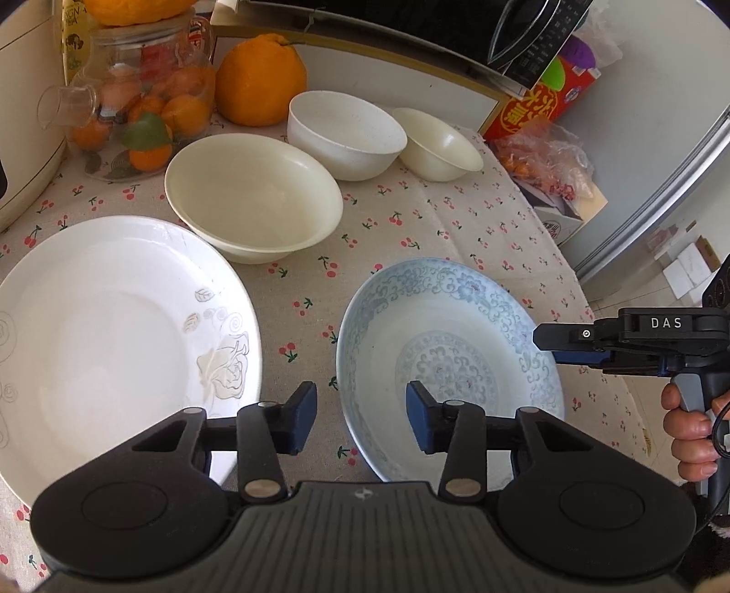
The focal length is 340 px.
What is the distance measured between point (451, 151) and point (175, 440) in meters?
0.389

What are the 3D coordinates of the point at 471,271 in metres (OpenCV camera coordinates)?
(0.081, -0.028, 0.240)

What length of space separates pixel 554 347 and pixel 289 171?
8.75 inches

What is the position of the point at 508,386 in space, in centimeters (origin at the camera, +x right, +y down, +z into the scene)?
(10.7, 5.6, 22.7)

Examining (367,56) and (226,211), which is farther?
(367,56)

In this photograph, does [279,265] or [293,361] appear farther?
[279,265]

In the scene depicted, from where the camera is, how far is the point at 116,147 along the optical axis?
178mm

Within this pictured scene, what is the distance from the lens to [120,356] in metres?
0.144

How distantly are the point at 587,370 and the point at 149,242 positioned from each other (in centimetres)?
38.3

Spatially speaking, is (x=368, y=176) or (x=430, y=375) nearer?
(x=430, y=375)

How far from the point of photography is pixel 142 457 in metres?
0.059

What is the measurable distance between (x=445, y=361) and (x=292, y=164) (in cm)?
17.2

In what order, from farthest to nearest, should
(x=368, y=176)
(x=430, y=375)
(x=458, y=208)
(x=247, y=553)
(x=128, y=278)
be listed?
(x=458, y=208) → (x=368, y=176) → (x=430, y=375) → (x=128, y=278) → (x=247, y=553)

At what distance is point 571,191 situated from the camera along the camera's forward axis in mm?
659

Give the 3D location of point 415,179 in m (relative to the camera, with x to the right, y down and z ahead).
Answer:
(0.056, -0.135, 0.331)

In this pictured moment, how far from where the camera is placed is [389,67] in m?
0.378

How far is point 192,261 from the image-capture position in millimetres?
170

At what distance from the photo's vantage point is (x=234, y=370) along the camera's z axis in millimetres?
157

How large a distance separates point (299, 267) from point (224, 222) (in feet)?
0.202

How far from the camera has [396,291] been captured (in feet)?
0.731

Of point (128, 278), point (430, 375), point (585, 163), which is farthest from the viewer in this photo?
point (585, 163)

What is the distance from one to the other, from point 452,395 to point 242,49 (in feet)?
1.081

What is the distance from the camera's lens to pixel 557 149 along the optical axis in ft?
1.794
